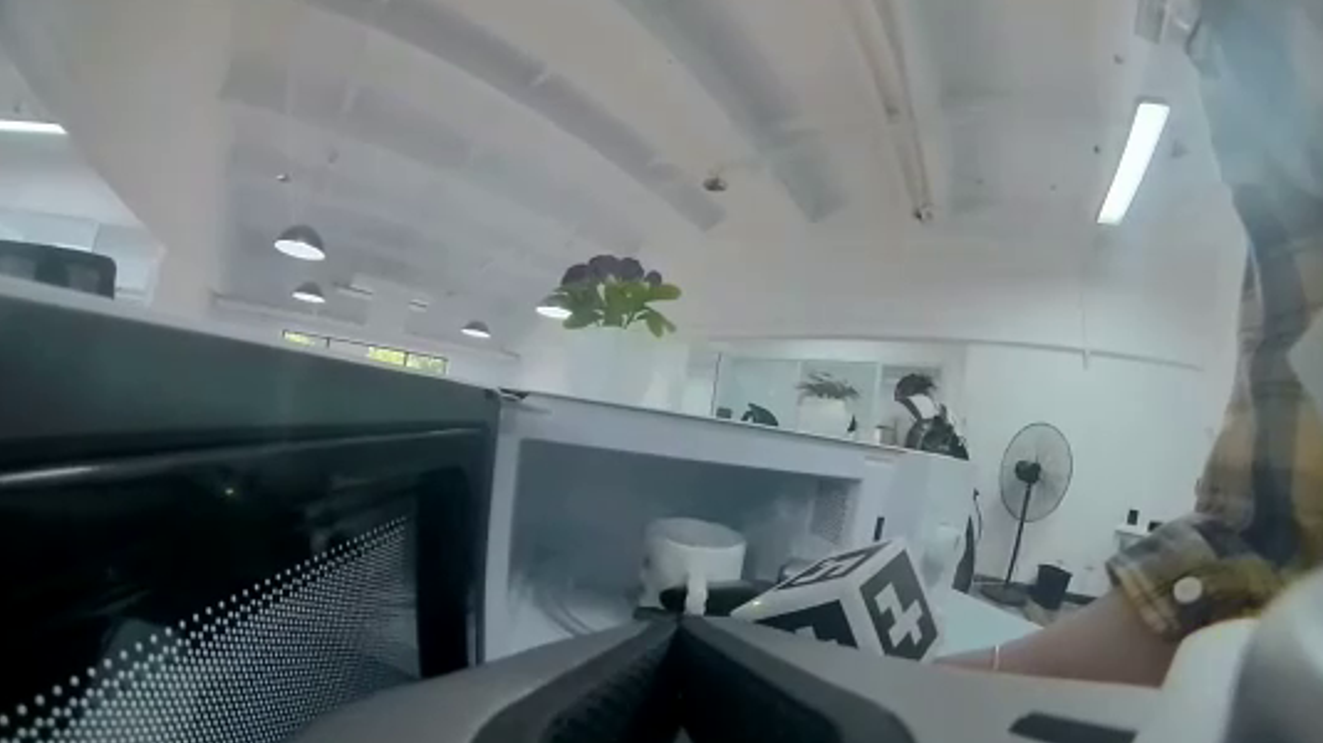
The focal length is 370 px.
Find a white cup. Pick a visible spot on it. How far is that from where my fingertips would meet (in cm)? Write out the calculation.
Where the fingertips would meet: at (695, 595), depth: about 11.0 cm
White cup: at (685, 551), depth: about 31.7 cm
Ahead = object depth - fingertip depth = 31.7 - 11.0 = 20.7 cm
Right of the fingertips: about 0.5 cm
Down from the fingertips: about 5.9 cm
Straight-line distance = sqrt(ahead^2 + right^2 + down^2) = sqrt(20.7^2 + 0.5^2 + 5.9^2) = 21.5 cm
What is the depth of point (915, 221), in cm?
313.2
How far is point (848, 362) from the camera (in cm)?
377.6
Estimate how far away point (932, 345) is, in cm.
318.0
